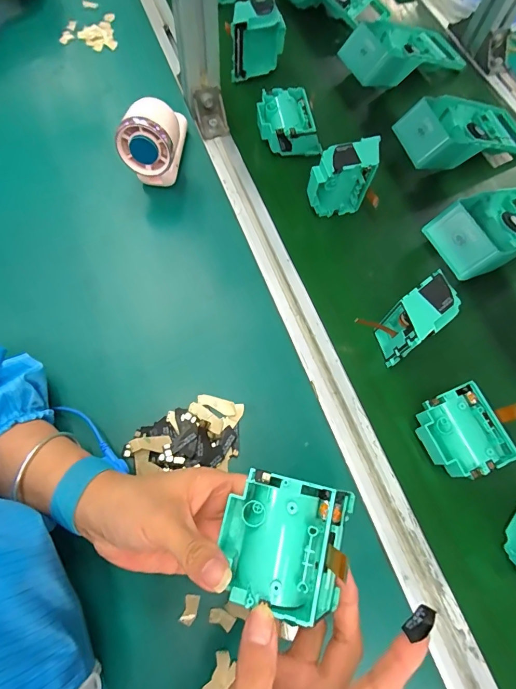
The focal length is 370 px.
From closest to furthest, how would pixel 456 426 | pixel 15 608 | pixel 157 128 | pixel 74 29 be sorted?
pixel 15 608, pixel 456 426, pixel 157 128, pixel 74 29

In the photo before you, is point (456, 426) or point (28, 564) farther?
point (456, 426)

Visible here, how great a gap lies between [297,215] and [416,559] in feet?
1.280

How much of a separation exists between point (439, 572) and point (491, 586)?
0.188ft

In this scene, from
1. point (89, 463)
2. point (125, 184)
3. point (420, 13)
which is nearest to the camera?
point (89, 463)

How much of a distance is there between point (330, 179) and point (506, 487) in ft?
1.154

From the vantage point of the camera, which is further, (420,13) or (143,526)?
(420,13)

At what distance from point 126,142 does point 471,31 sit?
566mm

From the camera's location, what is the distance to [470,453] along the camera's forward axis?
32.4 cm

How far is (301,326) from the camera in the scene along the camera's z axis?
0.393 m

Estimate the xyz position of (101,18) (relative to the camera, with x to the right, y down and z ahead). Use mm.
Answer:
(-233, -485, 558)

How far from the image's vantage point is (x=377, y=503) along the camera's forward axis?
333 millimetres

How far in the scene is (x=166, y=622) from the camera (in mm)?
298

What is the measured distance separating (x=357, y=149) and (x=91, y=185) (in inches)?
12.49

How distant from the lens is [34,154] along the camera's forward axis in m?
0.470

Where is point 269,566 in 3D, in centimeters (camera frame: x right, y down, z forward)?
(0.7, 13.0, 22.0)

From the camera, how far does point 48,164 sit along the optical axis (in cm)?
46.5

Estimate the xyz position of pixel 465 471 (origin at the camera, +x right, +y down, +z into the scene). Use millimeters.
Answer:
(178, 108, 320)

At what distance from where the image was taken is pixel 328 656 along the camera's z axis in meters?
0.229

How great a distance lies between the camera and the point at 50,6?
572mm

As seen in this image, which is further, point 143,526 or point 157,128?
point 157,128

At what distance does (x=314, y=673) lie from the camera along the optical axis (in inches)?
8.88

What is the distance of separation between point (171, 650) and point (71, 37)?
744 mm
